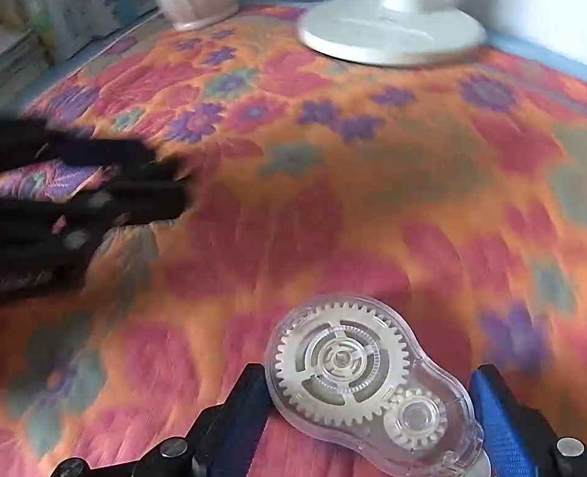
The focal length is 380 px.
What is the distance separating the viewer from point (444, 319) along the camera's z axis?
13.0 centimetres

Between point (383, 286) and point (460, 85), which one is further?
point (460, 85)

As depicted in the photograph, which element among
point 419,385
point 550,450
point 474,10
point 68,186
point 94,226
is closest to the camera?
point 550,450

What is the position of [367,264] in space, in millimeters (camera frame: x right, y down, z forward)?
(29, 10, 150)

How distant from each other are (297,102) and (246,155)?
0.057 meters

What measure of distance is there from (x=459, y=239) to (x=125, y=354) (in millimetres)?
147

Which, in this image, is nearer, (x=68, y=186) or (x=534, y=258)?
(x=534, y=258)

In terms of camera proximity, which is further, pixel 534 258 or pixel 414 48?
pixel 414 48

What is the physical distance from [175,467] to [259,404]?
0.138ft

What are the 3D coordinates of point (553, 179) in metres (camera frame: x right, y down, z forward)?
(0.137, -0.035, 0.168)

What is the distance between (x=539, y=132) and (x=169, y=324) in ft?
0.751

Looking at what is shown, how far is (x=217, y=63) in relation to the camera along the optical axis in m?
0.288

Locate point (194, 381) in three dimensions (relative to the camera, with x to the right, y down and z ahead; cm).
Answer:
(-3.7, 5.0, 12.8)

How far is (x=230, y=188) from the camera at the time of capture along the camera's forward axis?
189 millimetres

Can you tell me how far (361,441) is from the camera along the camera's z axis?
0.099m

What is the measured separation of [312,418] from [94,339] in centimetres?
10.2

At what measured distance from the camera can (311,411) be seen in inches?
4.12

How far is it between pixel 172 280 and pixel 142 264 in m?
0.020

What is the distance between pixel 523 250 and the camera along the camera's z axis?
143 mm

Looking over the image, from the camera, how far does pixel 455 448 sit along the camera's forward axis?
0.087 m

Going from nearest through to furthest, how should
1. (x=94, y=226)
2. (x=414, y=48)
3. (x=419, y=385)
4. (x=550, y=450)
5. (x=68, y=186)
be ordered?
(x=550, y=450) < (x=419, y=385) < (x=94, y=226) < (x=68, y=186) < (x=414, y=48)

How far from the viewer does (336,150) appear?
0.645ft

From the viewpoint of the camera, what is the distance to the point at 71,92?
31.0 centimetres
